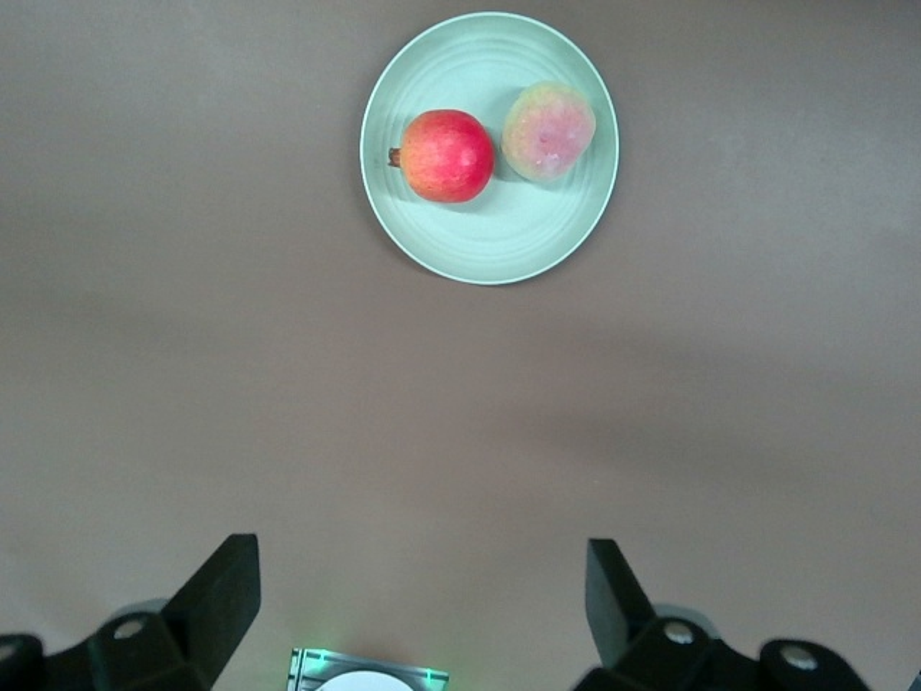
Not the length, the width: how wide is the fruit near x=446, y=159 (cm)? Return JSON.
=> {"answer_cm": 7.6}
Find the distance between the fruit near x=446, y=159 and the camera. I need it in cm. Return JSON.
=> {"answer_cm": 43.0}
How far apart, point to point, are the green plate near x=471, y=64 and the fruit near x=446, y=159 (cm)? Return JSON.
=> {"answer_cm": 11.4}
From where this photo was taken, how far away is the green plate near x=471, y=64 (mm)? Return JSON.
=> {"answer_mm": 481}
